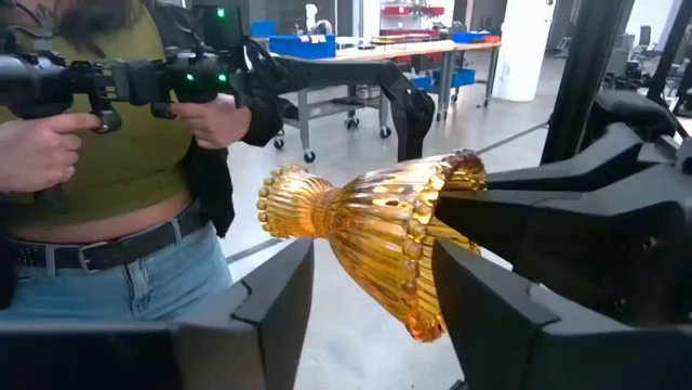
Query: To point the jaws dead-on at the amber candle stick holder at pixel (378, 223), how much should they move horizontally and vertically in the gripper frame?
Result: right: 0.001 metres and up: 0.006 metres
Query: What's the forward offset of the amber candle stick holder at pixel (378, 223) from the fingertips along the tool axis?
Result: approximately 0.008 metres
